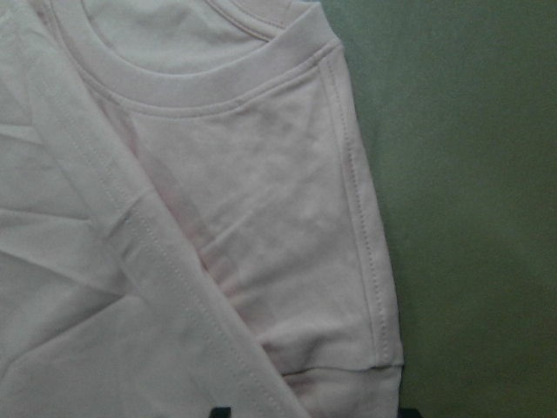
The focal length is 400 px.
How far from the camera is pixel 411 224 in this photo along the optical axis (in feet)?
0.53

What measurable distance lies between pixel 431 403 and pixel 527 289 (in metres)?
0.06

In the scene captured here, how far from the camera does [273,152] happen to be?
177 millimetres

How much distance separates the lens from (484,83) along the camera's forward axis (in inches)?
6.50

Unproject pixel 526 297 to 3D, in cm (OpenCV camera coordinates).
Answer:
(9.3, 3.4, 15.1)

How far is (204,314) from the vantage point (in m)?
0.17

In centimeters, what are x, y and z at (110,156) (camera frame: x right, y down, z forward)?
(-7.9, -2.4, 18.8)

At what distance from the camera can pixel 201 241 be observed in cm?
17.9

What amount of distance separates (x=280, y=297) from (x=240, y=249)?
1.05 inches

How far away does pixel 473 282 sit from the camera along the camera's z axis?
15.5 centimetres

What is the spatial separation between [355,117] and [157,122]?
9.2cm

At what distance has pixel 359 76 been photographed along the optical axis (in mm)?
175

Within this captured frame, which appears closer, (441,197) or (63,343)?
(441,197)

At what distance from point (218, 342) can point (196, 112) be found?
10.3 centimetres

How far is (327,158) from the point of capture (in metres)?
0.17

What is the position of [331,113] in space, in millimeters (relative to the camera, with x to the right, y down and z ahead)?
(22, -41, 175)

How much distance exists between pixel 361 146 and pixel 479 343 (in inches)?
3.51

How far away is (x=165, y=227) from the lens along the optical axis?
176mm

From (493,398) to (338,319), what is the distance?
0.06 meters

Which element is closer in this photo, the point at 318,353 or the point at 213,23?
the point at 318,353

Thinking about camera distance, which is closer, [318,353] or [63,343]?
[318,353]
